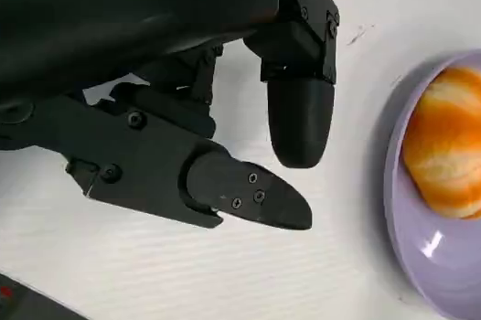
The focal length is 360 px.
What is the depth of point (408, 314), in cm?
25.8
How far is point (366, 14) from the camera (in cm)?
24.5
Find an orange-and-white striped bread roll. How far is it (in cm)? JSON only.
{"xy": [453, 135], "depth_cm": 22.1}
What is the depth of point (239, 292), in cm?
20.1
